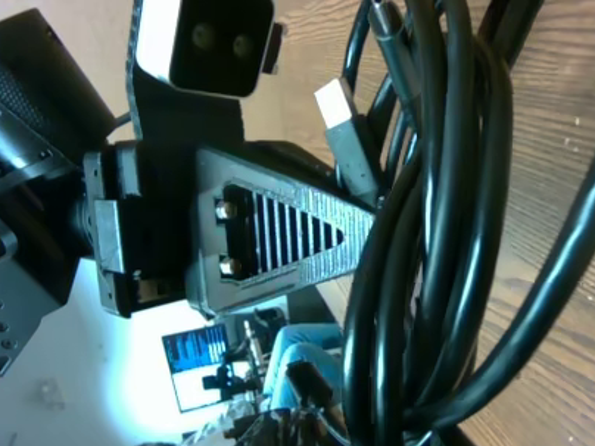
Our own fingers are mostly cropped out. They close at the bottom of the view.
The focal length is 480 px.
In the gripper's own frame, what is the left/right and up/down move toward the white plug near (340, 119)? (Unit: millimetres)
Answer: 8 millimetres left; 49 millimetres up
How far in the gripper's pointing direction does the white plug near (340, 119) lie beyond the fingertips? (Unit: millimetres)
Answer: 88 millimetres
